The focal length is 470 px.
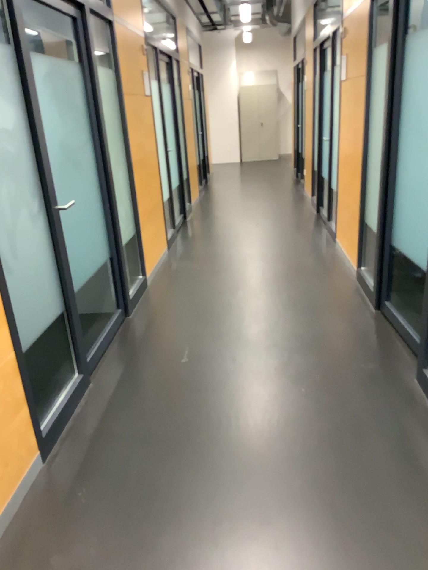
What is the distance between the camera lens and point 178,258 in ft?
15.8

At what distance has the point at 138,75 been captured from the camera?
374cm

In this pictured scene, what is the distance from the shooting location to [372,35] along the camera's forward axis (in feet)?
10.8

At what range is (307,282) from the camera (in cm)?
393

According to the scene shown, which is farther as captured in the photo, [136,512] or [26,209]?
[26,209]

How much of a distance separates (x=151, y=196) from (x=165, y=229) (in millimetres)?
690

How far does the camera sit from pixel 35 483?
6.41 ft

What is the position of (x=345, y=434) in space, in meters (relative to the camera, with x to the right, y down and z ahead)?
(0.60, 0.71, 2.13)

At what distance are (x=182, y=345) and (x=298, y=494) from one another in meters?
1.40

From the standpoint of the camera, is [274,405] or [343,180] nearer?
[274,405]

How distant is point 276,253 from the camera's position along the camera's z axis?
4.71 meters

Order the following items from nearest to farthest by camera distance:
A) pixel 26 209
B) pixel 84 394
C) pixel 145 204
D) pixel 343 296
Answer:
pixel 26 209, pixel 84 394, pixel 343 296, pixel 145 204

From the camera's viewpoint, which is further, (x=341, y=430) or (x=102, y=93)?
(x=102, y=93)

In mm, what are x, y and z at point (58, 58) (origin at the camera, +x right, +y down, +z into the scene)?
(-990, -1412, 2986)

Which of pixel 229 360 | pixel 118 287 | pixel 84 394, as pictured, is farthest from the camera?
pixel 118 287

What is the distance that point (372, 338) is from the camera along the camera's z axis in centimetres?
299

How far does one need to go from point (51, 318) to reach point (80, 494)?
872 mm

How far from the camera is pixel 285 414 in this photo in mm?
2301

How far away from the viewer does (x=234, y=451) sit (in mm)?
2070

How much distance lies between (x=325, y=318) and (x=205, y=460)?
5.21 ft

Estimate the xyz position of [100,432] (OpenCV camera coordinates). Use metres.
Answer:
(-0.55, 0.75, 2.28)

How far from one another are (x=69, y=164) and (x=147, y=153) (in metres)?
1.45

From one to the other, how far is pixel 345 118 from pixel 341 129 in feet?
0.64
